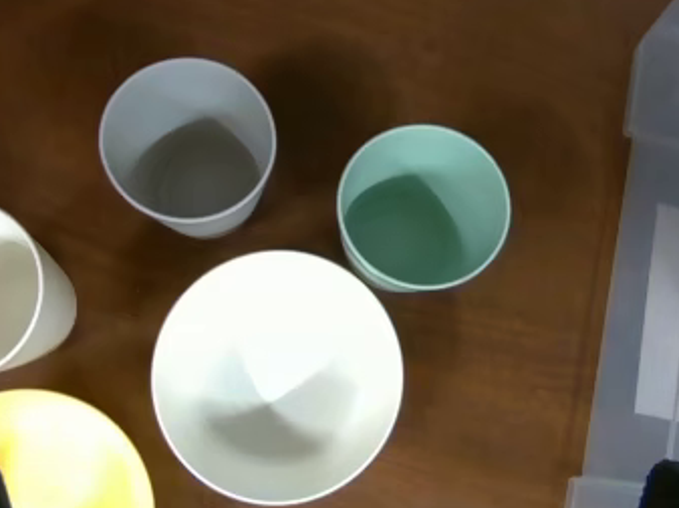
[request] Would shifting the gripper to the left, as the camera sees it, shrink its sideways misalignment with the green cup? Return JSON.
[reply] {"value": "no"}
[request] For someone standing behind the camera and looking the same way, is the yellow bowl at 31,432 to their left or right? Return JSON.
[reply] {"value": "left"}
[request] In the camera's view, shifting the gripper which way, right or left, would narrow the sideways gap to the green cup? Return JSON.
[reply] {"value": "right"}
